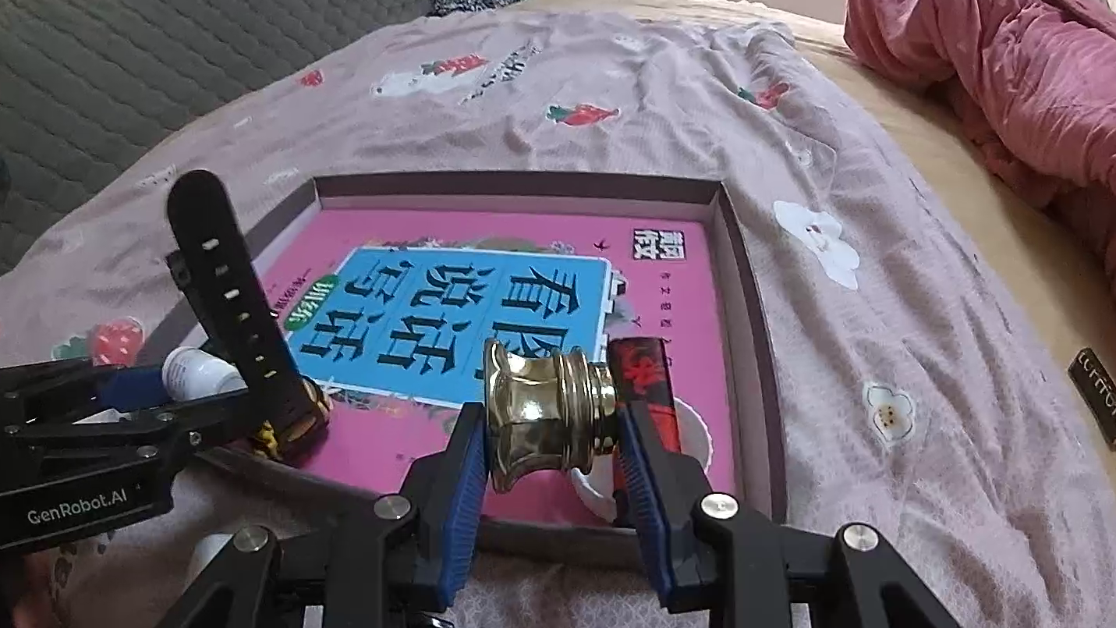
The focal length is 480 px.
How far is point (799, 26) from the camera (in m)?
1.056
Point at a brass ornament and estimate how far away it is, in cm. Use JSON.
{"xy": [550, 409], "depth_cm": 11.4}
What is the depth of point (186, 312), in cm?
22.0
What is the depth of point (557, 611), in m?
0.136
